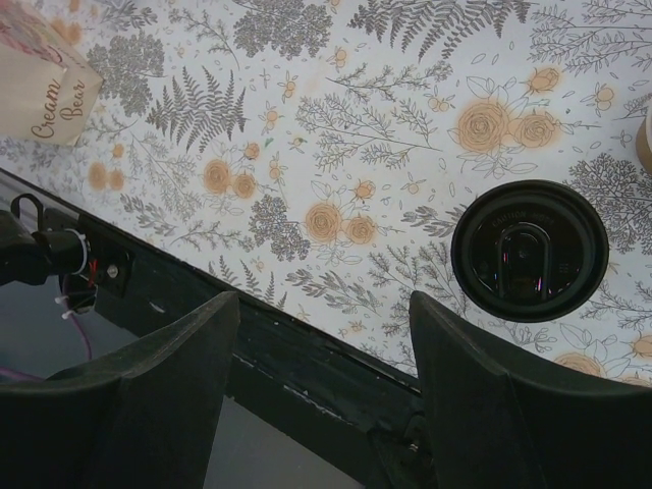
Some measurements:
**Question:** tool tip to the lid, distance please
A: 152 millimetres
B: 33 millimetres
C: 71 millimetres
**Answer:** A: 152 millimetres

